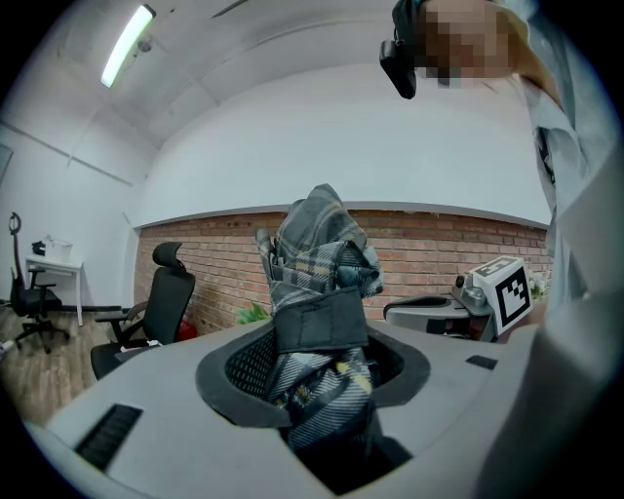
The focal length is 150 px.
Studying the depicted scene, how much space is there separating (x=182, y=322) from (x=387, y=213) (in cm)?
183.7

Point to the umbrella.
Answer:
(317, 321)

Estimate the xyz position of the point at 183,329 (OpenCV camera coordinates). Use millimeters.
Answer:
(-1061, 676, 897)

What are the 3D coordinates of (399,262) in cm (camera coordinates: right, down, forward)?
(45.4, 7.4, 70.2)

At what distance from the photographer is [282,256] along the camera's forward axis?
110 mm

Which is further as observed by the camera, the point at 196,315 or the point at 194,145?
the point at 194,145

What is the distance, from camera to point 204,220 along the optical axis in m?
1.131

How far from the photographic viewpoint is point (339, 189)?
0.692 meters

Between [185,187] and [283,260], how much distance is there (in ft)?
5.521

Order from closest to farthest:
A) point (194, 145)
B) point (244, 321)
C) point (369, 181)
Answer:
point (244, 321)
point (369, 181)
point (194, 145)

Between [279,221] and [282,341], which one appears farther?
[279,221]

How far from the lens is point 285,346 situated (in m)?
0.091

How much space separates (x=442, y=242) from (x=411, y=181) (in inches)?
14.60

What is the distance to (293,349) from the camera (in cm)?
8.9

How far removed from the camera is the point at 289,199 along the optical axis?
0.756 meters

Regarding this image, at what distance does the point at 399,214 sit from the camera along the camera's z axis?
2.419 feet

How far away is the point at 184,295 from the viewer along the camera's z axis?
724 millimetres

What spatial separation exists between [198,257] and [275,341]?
4.510 ft
